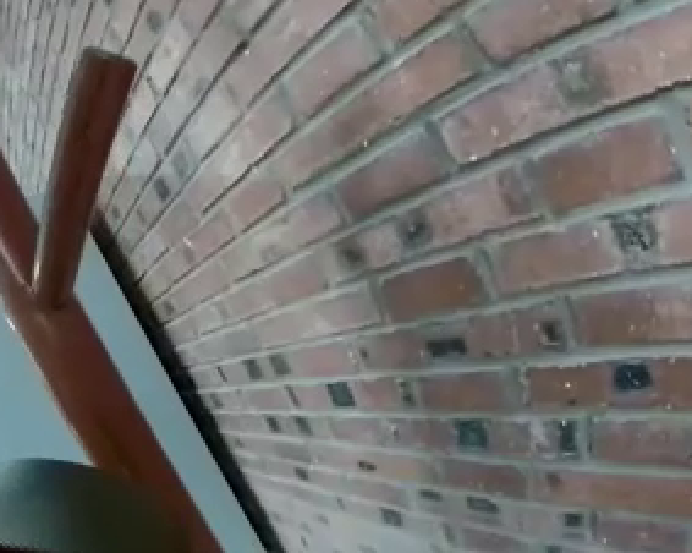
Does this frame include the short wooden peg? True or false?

true

